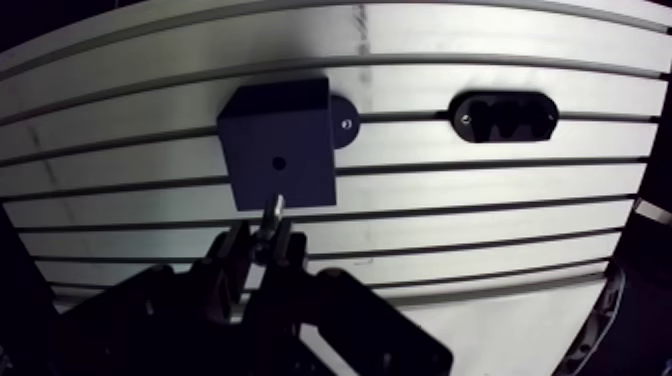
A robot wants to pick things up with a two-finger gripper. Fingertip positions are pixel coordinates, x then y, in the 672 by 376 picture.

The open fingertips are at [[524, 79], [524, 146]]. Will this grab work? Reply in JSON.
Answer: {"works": true}

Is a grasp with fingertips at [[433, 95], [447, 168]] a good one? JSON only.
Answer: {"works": false, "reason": "misses"}

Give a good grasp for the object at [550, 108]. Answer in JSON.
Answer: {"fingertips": [[505, 82], [509, 145]]}

